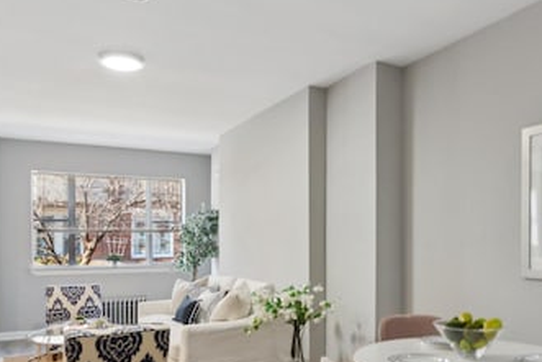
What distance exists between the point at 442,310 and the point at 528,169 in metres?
1.10

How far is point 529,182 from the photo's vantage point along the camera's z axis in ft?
9.31

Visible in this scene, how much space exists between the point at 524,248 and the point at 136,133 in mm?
4800

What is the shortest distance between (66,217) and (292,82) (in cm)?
424

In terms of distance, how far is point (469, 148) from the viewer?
330cm

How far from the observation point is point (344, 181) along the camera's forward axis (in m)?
4.12

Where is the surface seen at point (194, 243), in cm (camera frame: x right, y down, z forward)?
(-105, 86, 670)

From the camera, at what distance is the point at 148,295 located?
717 centimetres

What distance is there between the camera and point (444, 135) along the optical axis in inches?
138

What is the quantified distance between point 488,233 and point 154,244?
541 centimetres

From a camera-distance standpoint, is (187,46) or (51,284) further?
(51,284)

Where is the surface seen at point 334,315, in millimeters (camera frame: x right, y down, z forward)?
(544, 1148, 4093)

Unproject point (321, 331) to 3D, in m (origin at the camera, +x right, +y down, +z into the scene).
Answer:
(0.44, 1.31, 4.17)

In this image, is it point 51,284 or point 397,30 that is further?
point 51,284

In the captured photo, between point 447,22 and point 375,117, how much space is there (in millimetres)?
844

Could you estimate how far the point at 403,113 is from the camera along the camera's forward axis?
3.90m

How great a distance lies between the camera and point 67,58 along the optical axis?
376 cm

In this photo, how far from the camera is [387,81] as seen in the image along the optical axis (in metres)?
3.87

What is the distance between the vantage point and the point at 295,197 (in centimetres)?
453

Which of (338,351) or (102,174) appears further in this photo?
(102,174)

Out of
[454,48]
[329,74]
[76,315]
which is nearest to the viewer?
[454,48]

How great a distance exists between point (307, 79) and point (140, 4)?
1.67m

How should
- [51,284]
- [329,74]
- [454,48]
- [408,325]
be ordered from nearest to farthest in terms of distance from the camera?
1. [408,325]
2. [454,48]
3. [329,74]
4. [51,284]
